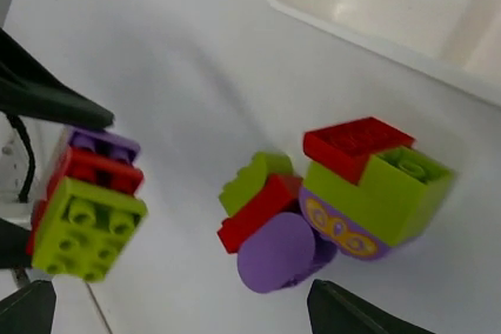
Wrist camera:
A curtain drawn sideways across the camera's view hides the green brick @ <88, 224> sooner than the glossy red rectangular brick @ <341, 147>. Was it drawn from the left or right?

Left.

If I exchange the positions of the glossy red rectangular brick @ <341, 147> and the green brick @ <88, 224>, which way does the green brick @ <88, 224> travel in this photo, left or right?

Right.

